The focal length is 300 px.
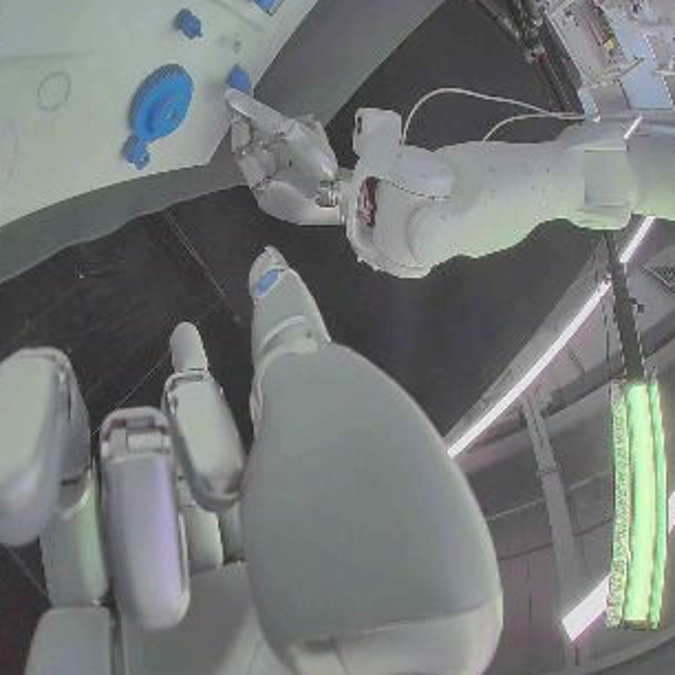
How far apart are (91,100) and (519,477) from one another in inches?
129.29

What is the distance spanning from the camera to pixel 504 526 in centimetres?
241.4

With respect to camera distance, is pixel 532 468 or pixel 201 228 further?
pixel 532 468

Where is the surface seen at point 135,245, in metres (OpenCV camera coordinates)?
(-0.620, -0.253, 0.783)

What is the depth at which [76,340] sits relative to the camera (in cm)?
57.3

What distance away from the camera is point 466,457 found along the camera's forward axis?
2.935m

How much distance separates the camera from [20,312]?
460 mm

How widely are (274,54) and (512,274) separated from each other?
1.142 meters

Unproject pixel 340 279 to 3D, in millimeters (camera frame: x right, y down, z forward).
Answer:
(14, -168, 1075)

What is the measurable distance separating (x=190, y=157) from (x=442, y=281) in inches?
38.36

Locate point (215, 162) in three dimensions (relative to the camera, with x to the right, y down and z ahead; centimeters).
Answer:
(-17.4, -21.9, 40.0)

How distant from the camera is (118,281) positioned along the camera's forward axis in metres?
0.711

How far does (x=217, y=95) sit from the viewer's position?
27.1cm

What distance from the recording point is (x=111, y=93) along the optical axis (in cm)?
15.1

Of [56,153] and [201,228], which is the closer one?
[56,153]

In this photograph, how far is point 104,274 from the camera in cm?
68.1

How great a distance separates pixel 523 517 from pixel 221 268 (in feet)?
9.773

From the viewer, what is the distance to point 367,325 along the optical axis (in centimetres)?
113.3

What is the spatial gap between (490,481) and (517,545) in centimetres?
56.6

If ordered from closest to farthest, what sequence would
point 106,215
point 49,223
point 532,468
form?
point 49,223 → point 106,215 → point 532,468

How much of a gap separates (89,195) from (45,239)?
54 mm

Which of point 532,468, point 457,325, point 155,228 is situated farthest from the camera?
point 532,468

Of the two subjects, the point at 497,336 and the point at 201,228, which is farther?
the point at 497,336
